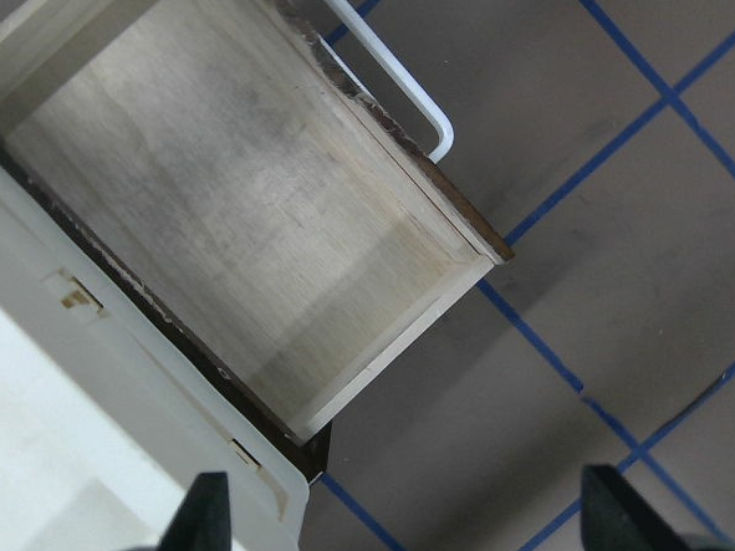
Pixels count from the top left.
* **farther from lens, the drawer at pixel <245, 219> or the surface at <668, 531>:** the drawer at pixel <245, 219>
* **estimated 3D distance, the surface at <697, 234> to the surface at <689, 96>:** 0.13 metres
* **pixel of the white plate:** no white plate in view
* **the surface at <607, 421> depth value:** 0.56 metres
